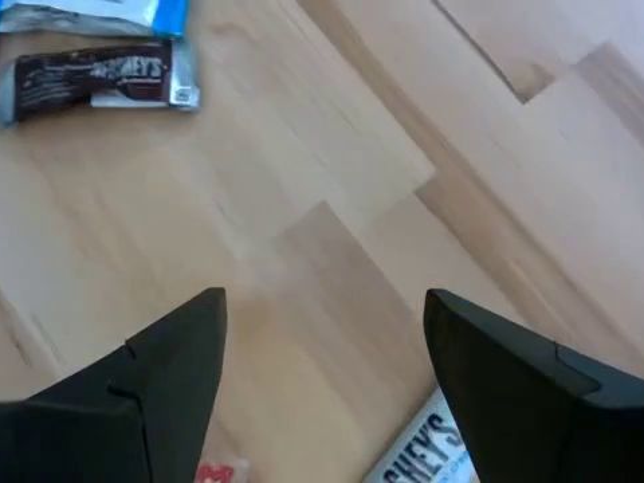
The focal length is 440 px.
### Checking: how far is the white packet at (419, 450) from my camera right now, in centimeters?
15.9

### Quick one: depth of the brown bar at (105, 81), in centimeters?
17.3

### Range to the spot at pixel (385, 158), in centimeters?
17.7

